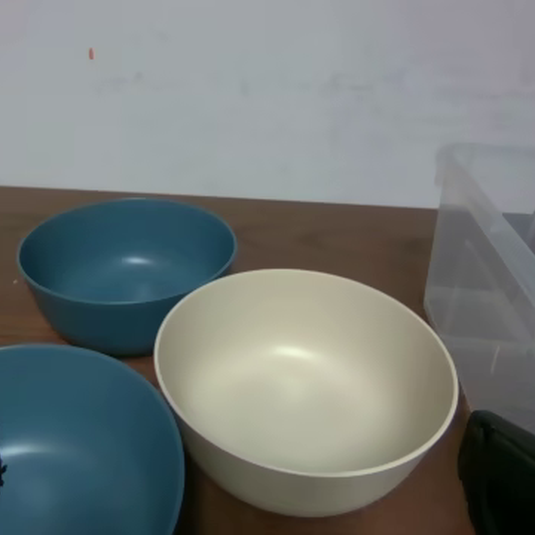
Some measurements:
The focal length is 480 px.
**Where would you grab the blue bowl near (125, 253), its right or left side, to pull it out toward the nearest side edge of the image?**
Left.

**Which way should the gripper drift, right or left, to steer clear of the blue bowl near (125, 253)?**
Right.

